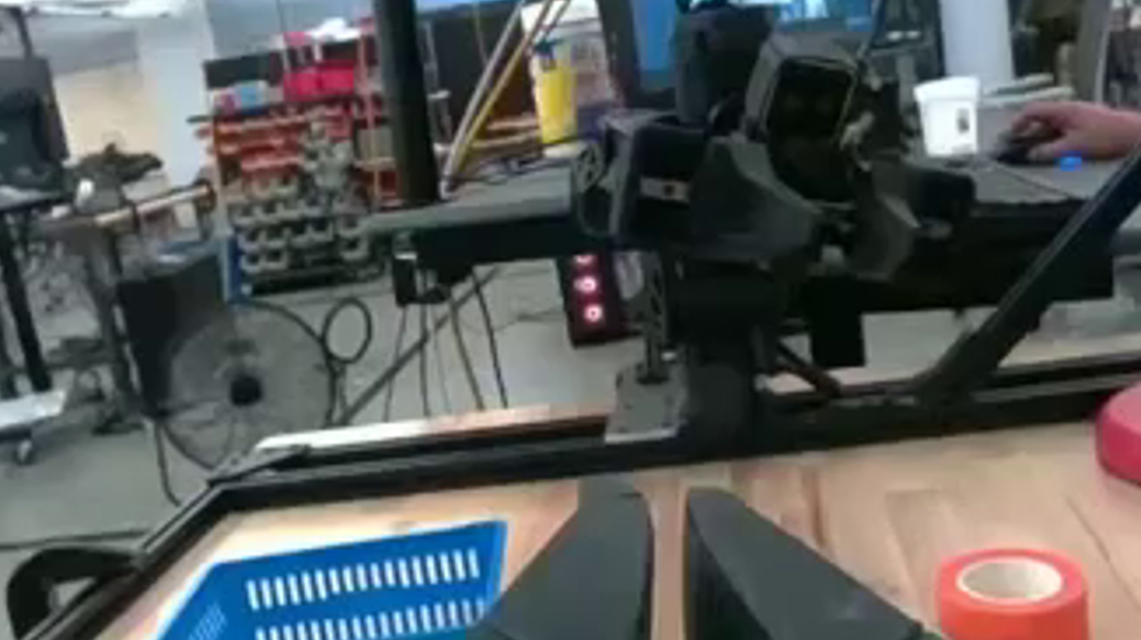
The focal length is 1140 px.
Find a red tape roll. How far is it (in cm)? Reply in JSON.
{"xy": [1013, 589], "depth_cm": 50.1}
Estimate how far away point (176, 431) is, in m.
3.493
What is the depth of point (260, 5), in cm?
481.6
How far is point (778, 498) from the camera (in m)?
0.664
